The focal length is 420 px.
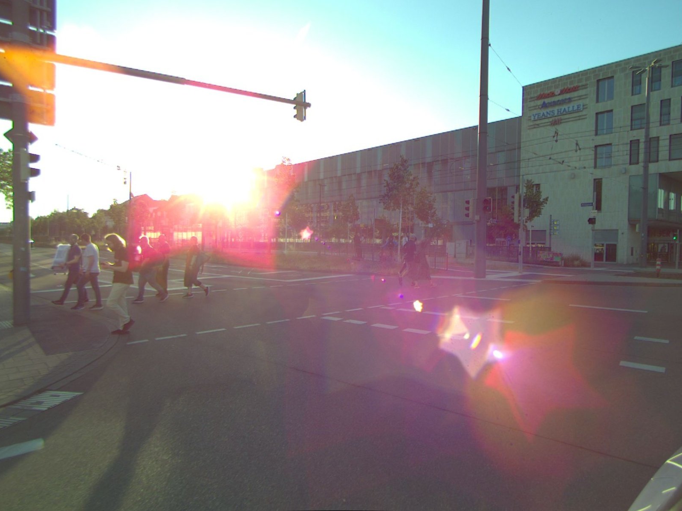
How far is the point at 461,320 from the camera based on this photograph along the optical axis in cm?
810

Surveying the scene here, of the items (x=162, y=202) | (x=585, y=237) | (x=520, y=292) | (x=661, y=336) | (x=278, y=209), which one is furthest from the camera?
(x=585, y=237)

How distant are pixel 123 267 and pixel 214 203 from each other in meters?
29.3

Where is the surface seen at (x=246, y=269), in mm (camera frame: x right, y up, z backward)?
(-4972, -705, -22236)

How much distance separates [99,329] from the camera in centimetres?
759

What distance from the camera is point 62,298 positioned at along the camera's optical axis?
418 inches

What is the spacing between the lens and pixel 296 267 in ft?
74.4

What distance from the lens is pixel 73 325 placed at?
801 cm

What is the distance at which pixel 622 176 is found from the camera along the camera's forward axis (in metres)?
44.9

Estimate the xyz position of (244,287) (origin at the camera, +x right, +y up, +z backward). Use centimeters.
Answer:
(-316, -102, -1391)

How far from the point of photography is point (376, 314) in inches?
352

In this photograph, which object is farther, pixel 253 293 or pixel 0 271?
pixel 0 271

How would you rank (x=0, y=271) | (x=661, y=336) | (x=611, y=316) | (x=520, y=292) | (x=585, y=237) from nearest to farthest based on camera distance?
1. (x=661, y=336)
2. (x=611, y=316)
3. (x=520, y=292)
4. (x=0, y=271)
5. (x=585, y=237)

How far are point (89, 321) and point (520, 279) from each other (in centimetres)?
1431

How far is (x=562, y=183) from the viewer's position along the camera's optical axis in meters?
49.3

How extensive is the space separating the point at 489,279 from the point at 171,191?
36.0 m

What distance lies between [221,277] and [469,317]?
11899 mm

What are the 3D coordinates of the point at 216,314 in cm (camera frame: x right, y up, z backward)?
(-264, -121, -898)

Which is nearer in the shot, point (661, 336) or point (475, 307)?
point (661, 336)

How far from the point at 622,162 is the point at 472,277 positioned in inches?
1528

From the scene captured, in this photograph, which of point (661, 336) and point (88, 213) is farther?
point (88, 213)

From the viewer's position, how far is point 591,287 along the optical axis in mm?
13292

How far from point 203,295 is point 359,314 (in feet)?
17.5
